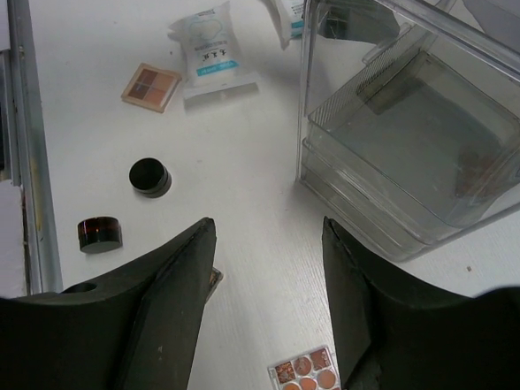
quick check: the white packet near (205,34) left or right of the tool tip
left
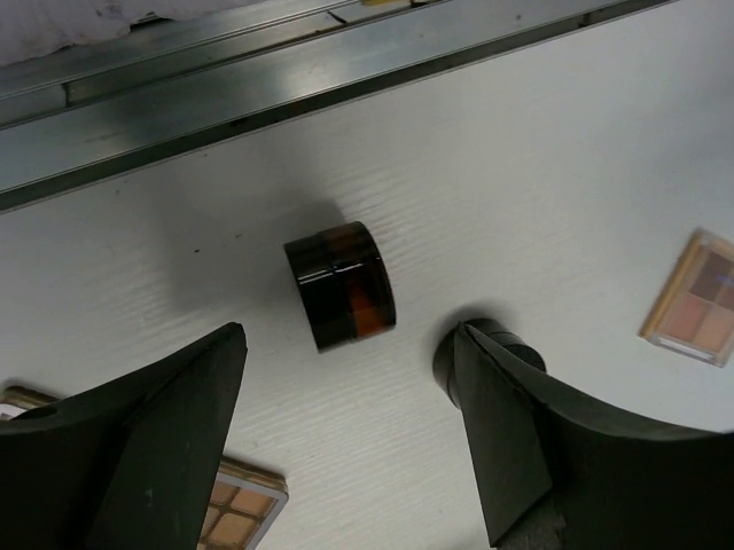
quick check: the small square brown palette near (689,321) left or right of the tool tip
right
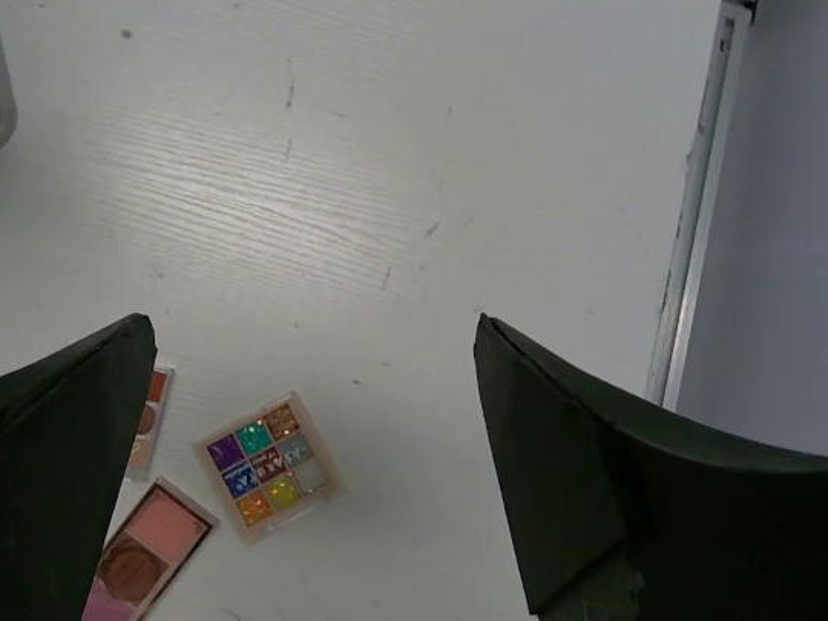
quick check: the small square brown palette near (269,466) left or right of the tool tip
left
